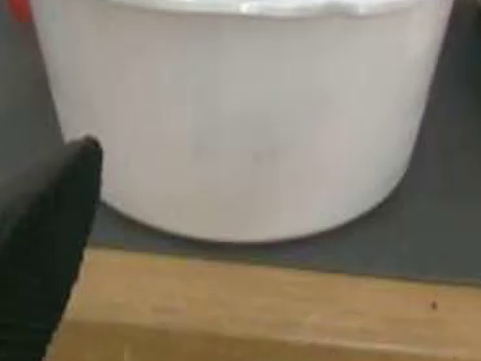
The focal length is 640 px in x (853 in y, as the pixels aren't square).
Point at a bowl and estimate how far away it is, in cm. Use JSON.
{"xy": [241, 18], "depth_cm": 21.7}
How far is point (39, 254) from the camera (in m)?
0.093
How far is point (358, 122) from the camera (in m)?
0.253
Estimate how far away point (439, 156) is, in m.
0.350
